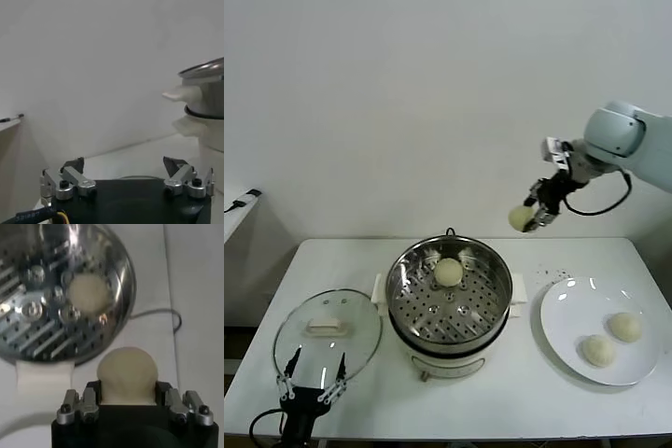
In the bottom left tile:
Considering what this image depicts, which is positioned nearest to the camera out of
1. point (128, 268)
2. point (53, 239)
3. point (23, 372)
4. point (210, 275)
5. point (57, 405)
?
point (23, 372)

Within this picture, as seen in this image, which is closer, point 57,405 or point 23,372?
point 23,372

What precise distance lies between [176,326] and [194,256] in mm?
272

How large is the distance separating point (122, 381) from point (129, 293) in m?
0.206

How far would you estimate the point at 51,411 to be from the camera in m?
0.494

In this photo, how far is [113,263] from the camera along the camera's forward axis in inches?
16.42

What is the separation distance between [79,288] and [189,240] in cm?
51.9

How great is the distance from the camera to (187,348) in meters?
0.602

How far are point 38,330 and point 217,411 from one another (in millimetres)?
517

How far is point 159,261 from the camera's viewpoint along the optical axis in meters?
0.676

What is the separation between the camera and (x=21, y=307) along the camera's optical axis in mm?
400

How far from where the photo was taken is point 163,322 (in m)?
0.613

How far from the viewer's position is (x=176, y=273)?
665 mm

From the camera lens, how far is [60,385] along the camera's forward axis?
1.066ft

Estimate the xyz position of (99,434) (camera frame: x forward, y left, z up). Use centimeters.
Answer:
(13.1, 0.8, -6.2)

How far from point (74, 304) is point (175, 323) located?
34.5cm

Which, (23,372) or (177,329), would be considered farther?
(177,329)

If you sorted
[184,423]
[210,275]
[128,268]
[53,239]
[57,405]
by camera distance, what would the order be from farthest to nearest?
[210,275], [57,405], [53,239], [128,268], [184,423]

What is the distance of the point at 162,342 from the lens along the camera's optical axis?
0.595 metres

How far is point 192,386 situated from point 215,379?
8.0cm

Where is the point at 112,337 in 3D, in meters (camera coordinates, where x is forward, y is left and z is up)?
(0.347, -0.001, -0.003)

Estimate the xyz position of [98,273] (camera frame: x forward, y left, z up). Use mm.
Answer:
(438, 29, 129)

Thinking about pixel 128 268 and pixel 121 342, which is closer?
pixel 128 268
